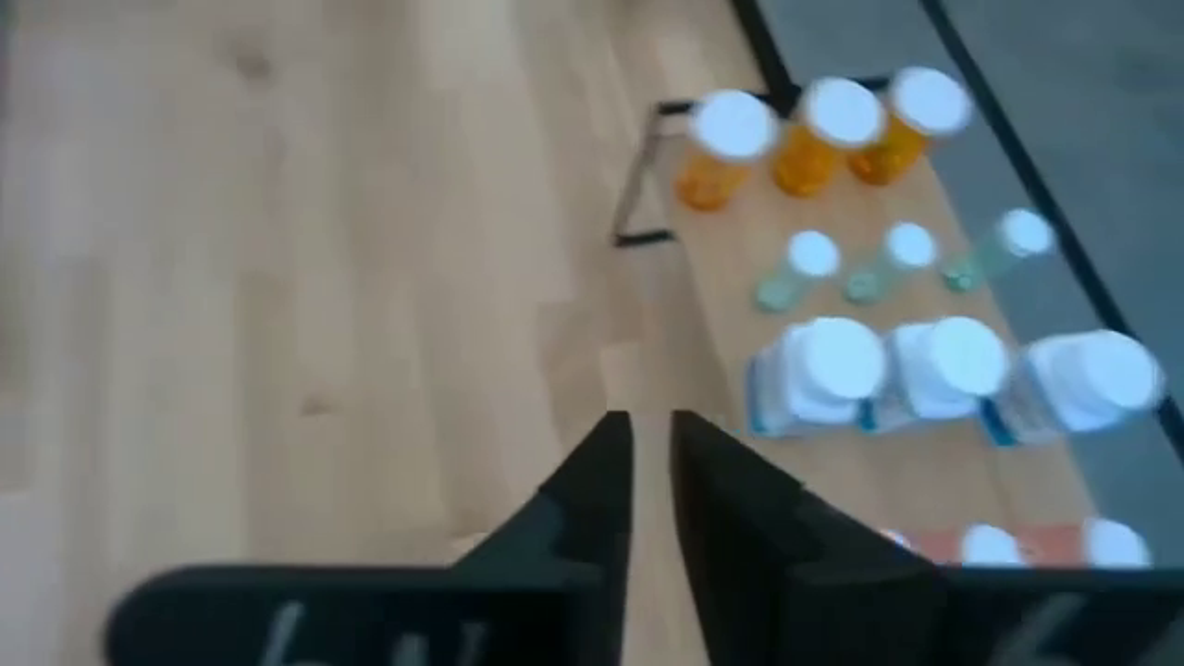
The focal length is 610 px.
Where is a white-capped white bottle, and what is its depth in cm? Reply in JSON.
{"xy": [1086, 378], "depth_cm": 28.9}
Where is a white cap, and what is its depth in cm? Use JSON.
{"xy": [840, 104], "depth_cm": 34.2}
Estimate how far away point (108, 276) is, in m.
0.478
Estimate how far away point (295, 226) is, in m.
0.509
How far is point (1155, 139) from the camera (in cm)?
185.1
